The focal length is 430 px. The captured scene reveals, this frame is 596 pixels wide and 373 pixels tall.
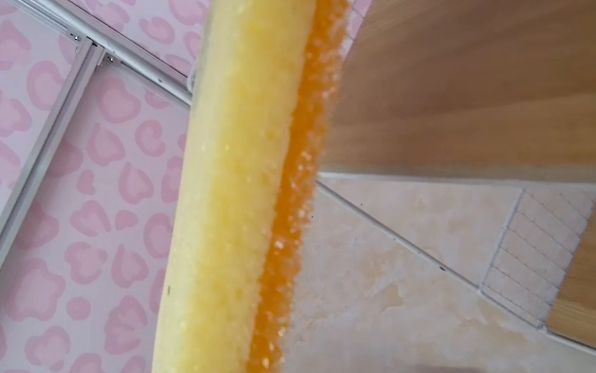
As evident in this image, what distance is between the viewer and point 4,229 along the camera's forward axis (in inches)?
20.86

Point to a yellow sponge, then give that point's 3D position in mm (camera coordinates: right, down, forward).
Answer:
(240,181), at (-11, -1, 78)

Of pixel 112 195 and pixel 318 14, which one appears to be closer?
pixel 318 14

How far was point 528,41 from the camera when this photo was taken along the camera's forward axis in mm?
144

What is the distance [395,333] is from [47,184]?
52.2 centimetres

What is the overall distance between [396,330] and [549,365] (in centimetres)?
14.2

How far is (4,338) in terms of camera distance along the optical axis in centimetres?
53.9

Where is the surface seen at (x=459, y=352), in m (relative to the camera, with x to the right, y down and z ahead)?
(0.136, 0.137, 0.395)

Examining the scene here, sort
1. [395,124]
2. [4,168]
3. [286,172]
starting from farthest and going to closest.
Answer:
[4,168] → [395,124] → [286,172]

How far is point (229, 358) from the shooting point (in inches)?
3.04

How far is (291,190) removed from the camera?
80 millimetres

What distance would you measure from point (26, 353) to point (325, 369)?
43.1 centimetres

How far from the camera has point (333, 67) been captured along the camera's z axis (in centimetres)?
8.2

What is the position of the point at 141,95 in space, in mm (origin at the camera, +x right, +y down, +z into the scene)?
(-268, -144, 703)

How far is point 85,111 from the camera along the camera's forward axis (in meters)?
0.646

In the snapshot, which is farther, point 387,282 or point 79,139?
point 79,139

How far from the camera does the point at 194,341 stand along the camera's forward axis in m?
0.076

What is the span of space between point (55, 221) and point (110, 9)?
310 millimetres
